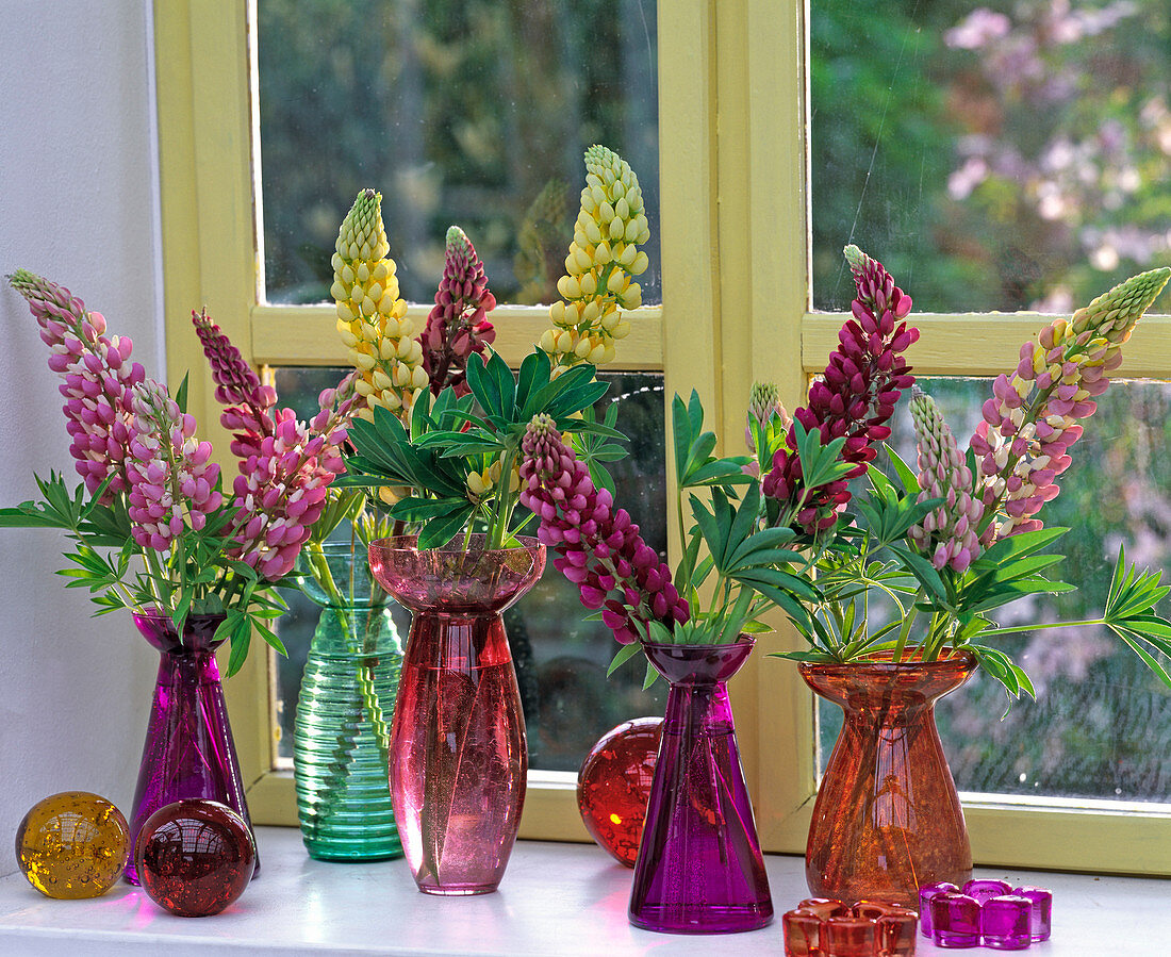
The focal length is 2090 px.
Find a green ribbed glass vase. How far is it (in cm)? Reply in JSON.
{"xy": [347, 733], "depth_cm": 147.8}
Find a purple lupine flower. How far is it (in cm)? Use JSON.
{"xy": [851, 394], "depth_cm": 130.5}
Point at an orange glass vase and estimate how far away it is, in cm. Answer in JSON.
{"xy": [887, 784], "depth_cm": 133.5}
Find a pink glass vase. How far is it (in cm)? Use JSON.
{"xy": [458, 708], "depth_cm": 138.8}
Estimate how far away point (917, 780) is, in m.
1.338
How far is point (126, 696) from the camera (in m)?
1.575
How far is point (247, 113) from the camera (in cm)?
160.5
